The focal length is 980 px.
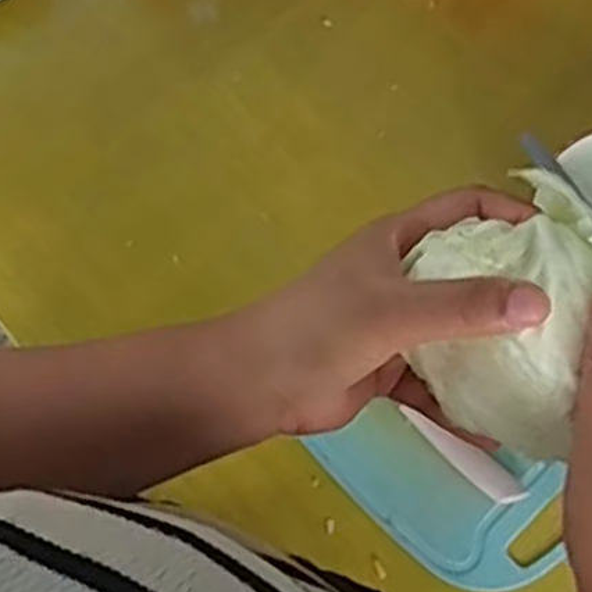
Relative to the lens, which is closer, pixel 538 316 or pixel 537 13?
pixel 538 316

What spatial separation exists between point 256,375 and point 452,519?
13.60 inches

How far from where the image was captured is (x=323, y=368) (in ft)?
1.175

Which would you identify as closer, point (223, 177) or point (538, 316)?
point (538, 316)

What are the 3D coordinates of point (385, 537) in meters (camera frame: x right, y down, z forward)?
(0.060, 0.159, 0.667)

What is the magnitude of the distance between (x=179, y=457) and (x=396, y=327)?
108 mm

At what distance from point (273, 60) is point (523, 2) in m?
0.211

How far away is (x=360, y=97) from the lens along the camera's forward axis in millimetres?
740

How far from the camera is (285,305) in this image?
371 millimetres

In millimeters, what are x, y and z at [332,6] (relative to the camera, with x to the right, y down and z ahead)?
(29, -231, 761)

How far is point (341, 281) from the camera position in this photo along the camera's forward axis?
1.207ft

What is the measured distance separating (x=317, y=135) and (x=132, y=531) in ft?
1.578

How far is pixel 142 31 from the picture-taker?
74.1cm

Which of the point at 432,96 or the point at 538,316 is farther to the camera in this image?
the point at 432,96

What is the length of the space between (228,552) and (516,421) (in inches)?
5.26

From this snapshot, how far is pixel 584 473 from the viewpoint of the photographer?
0.340 m

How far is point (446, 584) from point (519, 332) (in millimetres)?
364

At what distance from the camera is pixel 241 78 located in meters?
0.737

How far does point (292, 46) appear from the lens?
74.8 cm

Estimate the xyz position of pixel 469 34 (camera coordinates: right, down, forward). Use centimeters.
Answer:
(13.8, -20.9, 75.9)

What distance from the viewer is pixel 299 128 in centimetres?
73.2
